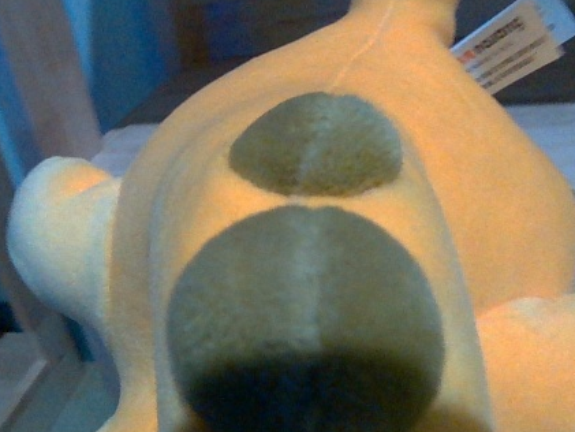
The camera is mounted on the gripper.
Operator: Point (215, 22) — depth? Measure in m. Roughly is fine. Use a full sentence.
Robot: From where the picture was taken, point (215, 22) is about 0.54 m away.
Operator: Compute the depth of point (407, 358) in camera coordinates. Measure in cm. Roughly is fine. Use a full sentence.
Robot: The distance between the lens and point (407, 358) is 6 cm.
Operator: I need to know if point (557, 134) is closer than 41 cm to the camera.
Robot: yep
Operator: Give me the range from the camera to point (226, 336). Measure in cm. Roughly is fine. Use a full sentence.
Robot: From the viewpoint of this photo, point (226, 336) is 6 cm away.
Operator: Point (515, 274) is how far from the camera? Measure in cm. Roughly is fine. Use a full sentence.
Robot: The camera sees point (515, 274) at a depth of 12 cm.
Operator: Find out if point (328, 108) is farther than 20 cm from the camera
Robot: nope
